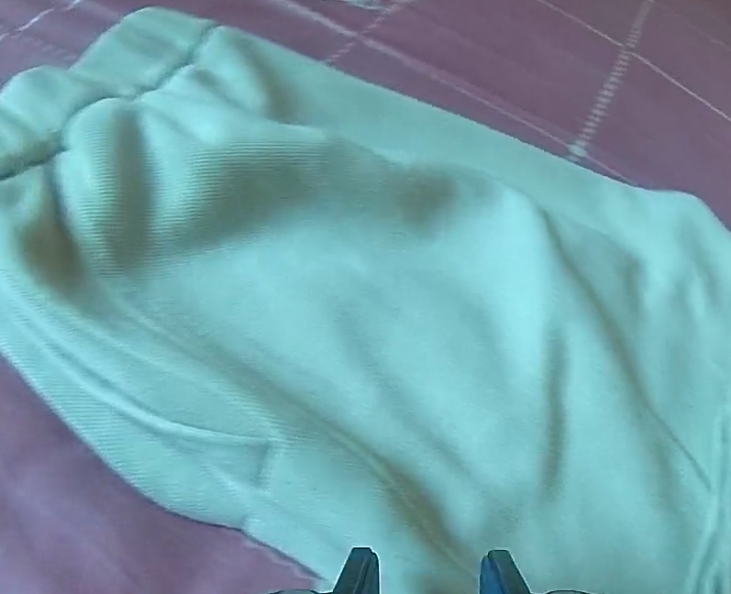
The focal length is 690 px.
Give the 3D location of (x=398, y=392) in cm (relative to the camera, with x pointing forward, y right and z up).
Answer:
(23.2, 1.1, -3.3)

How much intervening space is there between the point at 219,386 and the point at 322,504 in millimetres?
44

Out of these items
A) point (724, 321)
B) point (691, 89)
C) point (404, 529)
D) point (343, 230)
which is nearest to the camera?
point (404, 529)

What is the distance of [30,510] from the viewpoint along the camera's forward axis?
0.593 feet

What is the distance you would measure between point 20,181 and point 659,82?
43.1 cm

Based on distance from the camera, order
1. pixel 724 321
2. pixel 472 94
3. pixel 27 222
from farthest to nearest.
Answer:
pixel 472 94
pixel 724 321
pixel 27 222

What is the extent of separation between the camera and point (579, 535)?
0.712ft

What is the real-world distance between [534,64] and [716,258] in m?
0.185

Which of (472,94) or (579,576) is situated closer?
(579,576)

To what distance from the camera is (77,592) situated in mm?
170

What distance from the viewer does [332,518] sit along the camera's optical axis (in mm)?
184

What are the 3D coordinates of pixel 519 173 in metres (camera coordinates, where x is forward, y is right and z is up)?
(0.334, 0.075, 0.063)

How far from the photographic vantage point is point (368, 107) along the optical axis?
32.8 centimetres

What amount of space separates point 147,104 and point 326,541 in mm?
178

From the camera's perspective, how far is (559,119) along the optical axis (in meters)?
0.401

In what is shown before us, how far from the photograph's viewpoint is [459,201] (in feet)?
0.975

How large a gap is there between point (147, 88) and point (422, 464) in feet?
0.604

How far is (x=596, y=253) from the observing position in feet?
1.008

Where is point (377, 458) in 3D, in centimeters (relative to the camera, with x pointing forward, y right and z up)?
(21.5, 0.4, -5.1)

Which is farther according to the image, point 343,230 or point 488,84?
point 488,84

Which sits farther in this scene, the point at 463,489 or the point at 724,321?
the point at 724,321

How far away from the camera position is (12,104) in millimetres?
226

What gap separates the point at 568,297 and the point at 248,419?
0.480ft
